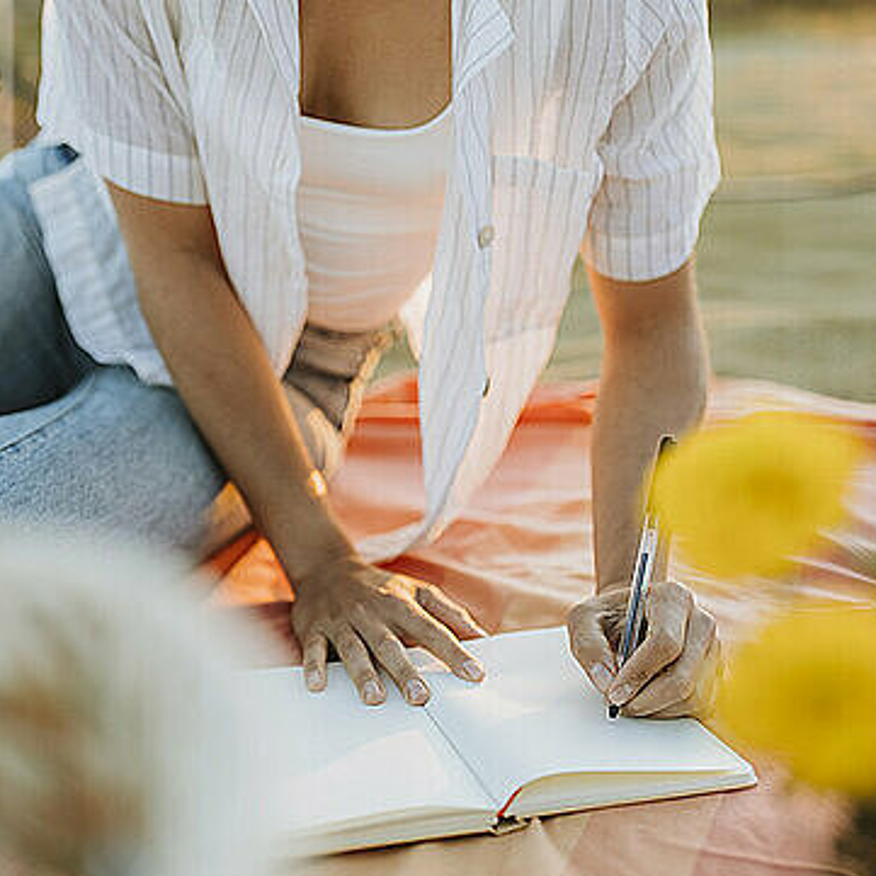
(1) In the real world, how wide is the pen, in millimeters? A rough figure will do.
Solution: 9 mm
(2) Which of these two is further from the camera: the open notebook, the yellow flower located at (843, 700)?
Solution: the open notebook
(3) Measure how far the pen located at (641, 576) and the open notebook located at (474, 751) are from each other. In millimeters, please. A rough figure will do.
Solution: 130 mm
